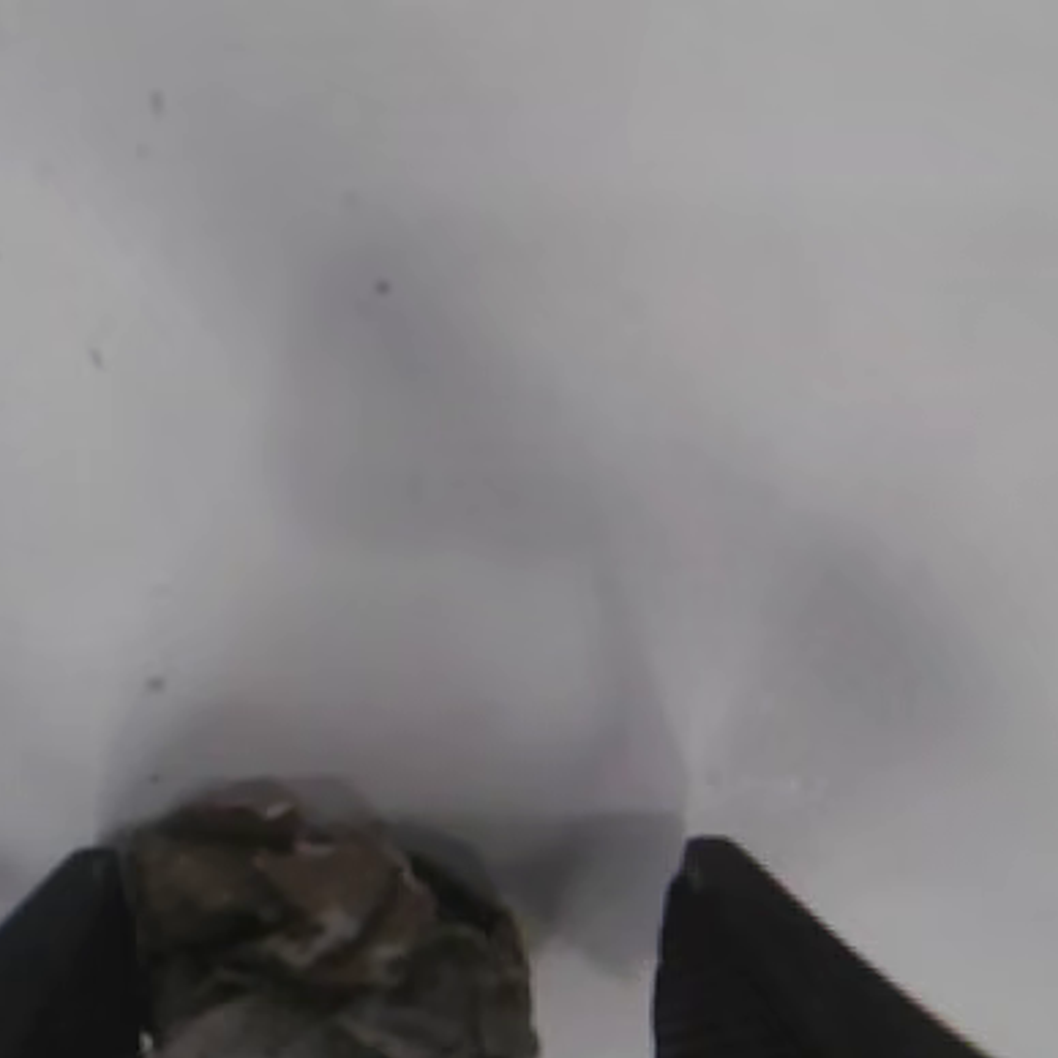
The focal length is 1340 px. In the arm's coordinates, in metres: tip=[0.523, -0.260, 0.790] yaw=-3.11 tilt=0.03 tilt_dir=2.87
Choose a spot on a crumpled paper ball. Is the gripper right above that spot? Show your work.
Crumpled paper ball: at (317, 1023)
Going straight down, the gripper lands at: (390, 885)
Error right in the picture ≈ -0.007 m
Error up in the picture ≈ -0.002 m
Picture right, in the arm's axes = (cos(yaw), sin(yaw)) = (cos(-3.11), sin(-3.11)) = (-1.000, -0.032)
Picture up, in the arm's axes = (-sin(yaw), cos(yaw)) = (0.032, -1.000)
Move = error right × picture right + error up × picture up = -0.007 × (-1.000, -0.032) + (-0.002) × (0.032, -1.000) = (0.007, 0.002) m
Goal = tip + move = (0.523, -0.260) + (0.007, 0.002) = (0.530, -0.258) m
Length of the move = √(0.007² + 0.002²) = 0.007 m
Lined up (within 0.02 m)? 0.007 < 0.02, so yes
